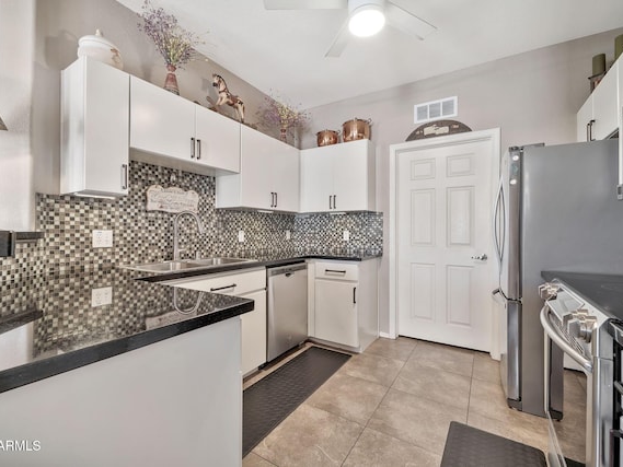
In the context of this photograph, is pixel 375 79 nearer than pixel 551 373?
No

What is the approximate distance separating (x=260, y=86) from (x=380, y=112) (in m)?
1.37

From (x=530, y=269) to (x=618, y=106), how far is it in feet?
3.50

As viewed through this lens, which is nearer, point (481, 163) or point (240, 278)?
point (240, 278)

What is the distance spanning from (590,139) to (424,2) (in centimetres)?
152

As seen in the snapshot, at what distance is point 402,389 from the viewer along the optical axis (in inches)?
82.1

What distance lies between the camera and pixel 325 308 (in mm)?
2841

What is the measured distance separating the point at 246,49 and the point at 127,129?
137 cm

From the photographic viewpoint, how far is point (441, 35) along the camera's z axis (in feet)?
7.58

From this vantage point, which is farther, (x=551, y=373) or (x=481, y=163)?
(x=481, y=163)

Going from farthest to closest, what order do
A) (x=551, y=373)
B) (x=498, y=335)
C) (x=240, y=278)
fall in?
(x=498, y=335), (x=240, y=278), (x=551, y=373)

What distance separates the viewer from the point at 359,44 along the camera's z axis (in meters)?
2.41

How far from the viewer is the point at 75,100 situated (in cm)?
160

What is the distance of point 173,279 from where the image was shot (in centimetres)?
169

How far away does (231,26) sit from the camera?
2.23 metres

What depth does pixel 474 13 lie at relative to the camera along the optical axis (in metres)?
2.08

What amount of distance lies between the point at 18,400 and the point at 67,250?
151 cm

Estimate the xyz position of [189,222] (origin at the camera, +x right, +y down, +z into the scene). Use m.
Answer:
(-1.04, -0.09, 2.44)

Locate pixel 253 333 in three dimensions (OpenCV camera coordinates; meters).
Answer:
(-0.46, 0.79, 2.26)

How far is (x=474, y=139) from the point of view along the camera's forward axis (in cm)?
273

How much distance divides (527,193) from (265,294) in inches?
78.2

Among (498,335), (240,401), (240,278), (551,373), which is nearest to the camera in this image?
(240,401)

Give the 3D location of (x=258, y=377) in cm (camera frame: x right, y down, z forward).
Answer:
(-42, 114, 226)
